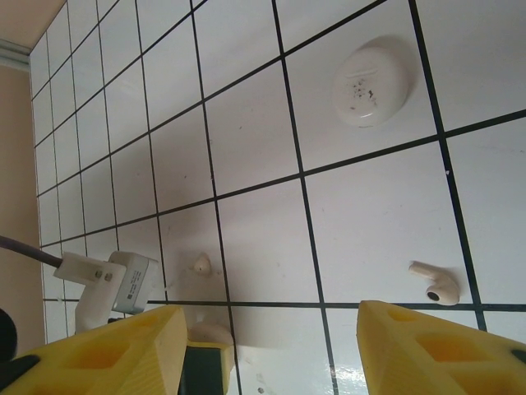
Query: From the tips of the fingers, how far is it to the earbud near [445, 292] in centimetres?
Result: Around 13.1cm
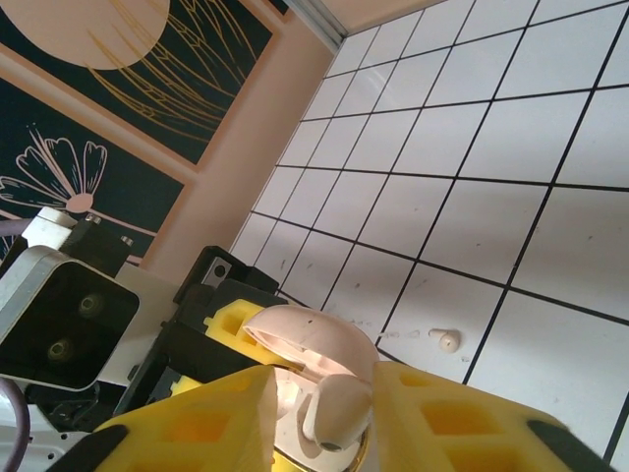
Query: From the tips of the fingers, how far is it to the charging case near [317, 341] in centimetres?
Result: Around 1.5cm
